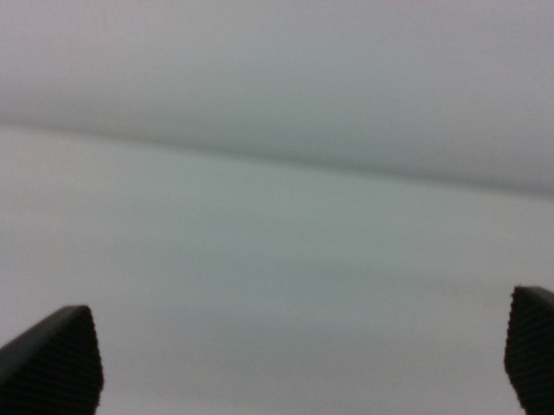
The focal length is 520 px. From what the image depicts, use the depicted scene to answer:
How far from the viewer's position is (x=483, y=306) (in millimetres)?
444

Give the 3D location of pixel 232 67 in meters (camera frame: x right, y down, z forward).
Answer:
(-0.050, -0.159, 0.593)

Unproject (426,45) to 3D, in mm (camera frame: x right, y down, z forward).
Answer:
(162, -175, 567)

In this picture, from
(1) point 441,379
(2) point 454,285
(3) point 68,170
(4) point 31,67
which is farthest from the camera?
(4) point 31,67

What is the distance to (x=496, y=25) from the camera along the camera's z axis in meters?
0.551

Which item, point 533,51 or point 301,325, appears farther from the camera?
point 533,51

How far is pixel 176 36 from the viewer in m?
0.576

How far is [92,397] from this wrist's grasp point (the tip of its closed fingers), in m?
0.050

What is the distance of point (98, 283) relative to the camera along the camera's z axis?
0.418 m

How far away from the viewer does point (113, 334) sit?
0.378 m

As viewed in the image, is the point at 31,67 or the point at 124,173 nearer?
the point at 124,173

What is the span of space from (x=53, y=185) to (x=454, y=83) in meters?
0.441

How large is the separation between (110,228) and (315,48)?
0.292m

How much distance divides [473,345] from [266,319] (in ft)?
0.537

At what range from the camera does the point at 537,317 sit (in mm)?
106

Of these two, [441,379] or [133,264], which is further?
[133,264]

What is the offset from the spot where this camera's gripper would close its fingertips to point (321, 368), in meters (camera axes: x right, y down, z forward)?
(0.024, 0.083, 0.256)

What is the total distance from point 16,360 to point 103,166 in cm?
48.5

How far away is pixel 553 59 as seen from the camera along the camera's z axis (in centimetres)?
56.8

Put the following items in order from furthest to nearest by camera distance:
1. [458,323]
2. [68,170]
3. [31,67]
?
1. [31,67]
2. [68,170]
3. [458,323]

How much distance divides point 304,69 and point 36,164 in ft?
0.996

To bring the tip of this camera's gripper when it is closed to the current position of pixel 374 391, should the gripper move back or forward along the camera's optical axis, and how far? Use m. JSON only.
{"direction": "forward", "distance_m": 0.246}

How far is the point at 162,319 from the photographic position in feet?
1.294

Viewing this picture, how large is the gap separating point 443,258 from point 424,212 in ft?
0.235

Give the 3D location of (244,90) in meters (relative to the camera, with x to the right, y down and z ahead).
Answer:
(-0.038, -0.136, 0.608)

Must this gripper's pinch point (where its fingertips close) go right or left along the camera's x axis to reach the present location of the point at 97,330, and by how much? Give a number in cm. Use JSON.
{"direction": "left", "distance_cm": 13.8}

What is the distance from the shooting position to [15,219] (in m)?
0.469
